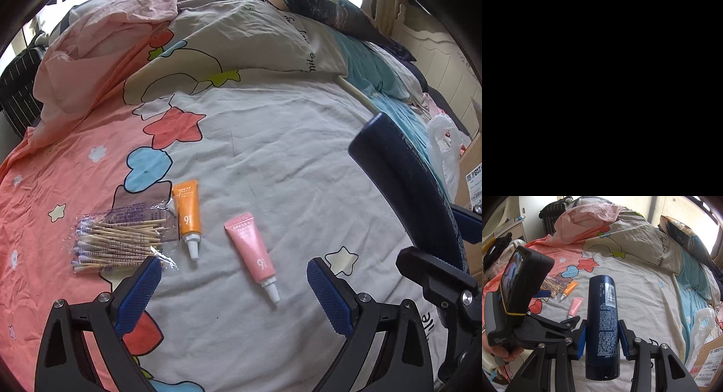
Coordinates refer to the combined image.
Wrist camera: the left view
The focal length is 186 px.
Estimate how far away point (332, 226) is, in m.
0.15
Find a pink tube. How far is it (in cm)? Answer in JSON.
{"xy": [251, 249], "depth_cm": 13.5}
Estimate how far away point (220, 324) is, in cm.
11.5
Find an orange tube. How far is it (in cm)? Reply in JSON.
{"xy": [188, 212], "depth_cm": 14.8}
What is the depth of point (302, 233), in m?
0.15
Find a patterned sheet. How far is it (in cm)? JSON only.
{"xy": [271, 151], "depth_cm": 18.7}
